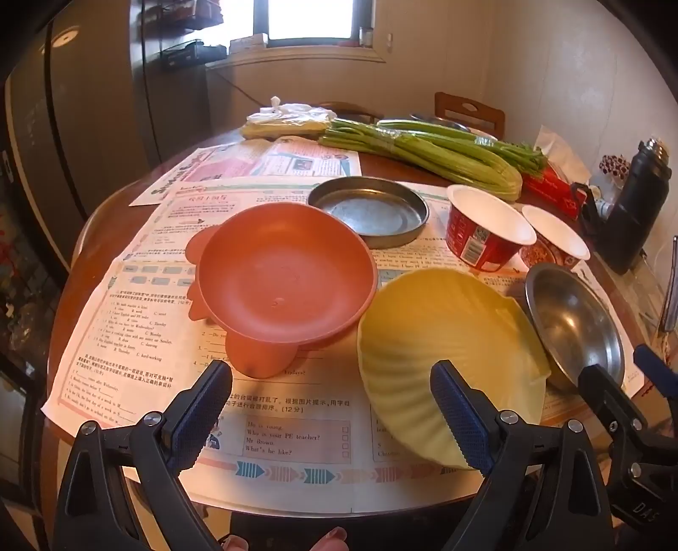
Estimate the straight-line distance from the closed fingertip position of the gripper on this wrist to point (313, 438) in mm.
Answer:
54

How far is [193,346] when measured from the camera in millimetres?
173

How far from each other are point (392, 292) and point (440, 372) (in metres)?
0.094

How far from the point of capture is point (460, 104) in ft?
3.075

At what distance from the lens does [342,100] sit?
1101 mm

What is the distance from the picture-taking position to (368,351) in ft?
0.526

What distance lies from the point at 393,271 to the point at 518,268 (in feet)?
0.525

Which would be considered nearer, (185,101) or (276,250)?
(276,250)

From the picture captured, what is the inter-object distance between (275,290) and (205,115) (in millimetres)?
1328

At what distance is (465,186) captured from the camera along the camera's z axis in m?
0.256

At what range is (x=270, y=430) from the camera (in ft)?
0.454

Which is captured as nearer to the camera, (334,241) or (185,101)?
(334,241)

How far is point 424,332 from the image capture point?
18.8cm

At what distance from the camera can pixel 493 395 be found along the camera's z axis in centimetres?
15.1

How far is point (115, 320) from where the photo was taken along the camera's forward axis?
0.181 m

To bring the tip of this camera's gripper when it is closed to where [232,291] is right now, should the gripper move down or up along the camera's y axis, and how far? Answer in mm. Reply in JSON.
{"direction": "up", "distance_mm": 34}

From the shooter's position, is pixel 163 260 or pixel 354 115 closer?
pixel 163 260

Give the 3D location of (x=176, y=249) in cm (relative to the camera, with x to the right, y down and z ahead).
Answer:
(-17.4, -4.5, 24.7)

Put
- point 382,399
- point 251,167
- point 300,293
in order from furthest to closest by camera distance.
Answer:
point 251,167 > point 300,293 > point 382,399

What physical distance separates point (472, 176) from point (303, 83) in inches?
45.19

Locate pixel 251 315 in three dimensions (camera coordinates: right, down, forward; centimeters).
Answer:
(-6.2, 1.9, 18.7)

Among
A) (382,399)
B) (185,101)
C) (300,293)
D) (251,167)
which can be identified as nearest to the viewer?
(382,399)

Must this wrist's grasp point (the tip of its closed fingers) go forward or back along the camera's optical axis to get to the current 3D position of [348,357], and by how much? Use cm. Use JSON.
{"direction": "forward", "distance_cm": 4.4}

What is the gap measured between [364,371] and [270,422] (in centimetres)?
6.5

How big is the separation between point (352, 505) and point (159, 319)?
0.659ft

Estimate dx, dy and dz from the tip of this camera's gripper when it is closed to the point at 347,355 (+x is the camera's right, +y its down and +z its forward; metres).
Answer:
(0.009, 0.010, 0.045)

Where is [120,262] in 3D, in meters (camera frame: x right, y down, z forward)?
(-0.250, -0.032, 0.230)
